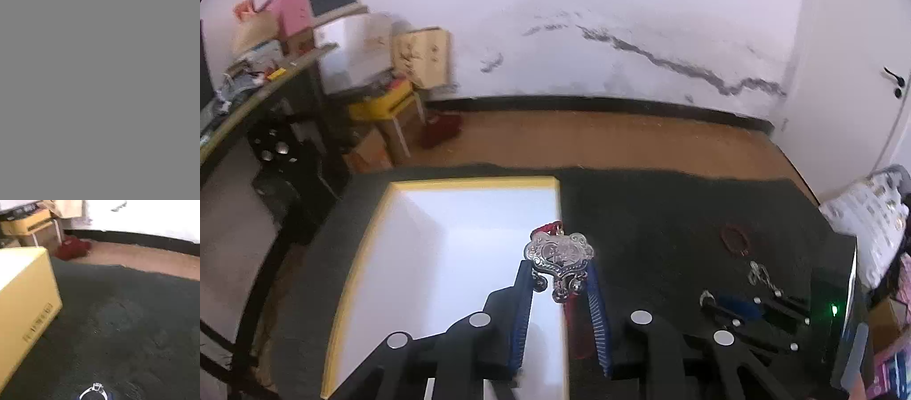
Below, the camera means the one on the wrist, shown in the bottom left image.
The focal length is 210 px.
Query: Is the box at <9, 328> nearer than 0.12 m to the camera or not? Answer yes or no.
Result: no
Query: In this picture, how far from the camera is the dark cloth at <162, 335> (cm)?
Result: I'd say 28.2 cm.
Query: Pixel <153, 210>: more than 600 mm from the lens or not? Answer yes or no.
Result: yes
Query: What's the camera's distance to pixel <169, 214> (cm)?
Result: That's 135.2 cm.
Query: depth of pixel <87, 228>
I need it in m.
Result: The camera is 1.712 m from pixel <87, 228>.
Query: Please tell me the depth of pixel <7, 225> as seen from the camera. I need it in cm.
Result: Approximately 130.2 cm.
